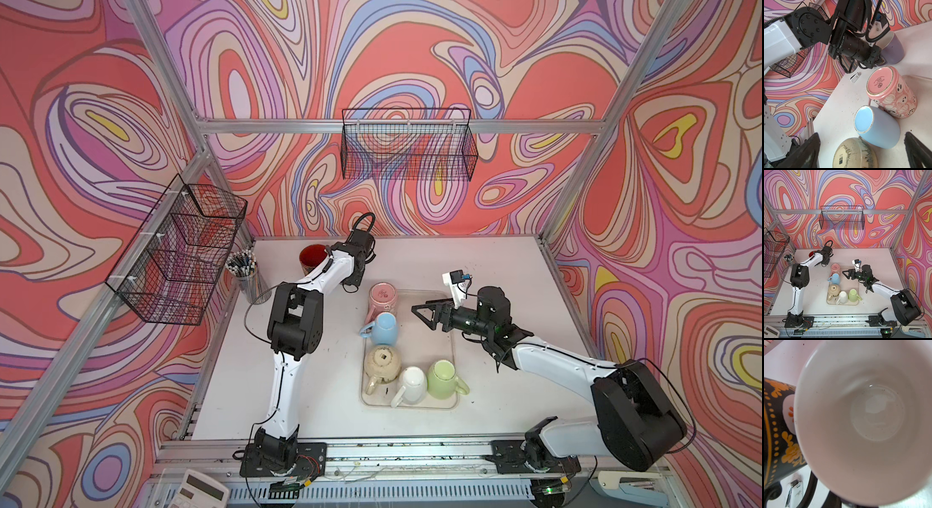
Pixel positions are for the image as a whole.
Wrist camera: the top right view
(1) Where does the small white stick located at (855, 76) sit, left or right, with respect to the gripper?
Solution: left
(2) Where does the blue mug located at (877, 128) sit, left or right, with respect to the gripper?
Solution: right
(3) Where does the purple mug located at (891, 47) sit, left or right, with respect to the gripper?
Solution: right
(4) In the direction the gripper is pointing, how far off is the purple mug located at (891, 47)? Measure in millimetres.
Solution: about 291 mm
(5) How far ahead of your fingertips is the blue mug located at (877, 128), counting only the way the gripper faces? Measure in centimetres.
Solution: about 6.9 cm
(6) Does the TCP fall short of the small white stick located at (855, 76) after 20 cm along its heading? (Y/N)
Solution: Y
